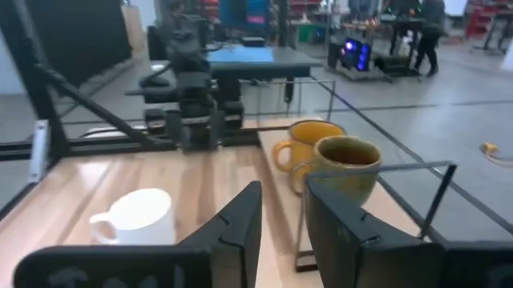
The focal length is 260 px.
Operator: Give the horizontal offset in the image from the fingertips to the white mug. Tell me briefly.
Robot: 18.2 cm to the left, more or less.
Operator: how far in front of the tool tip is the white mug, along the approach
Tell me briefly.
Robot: Close to 22.1 cm.
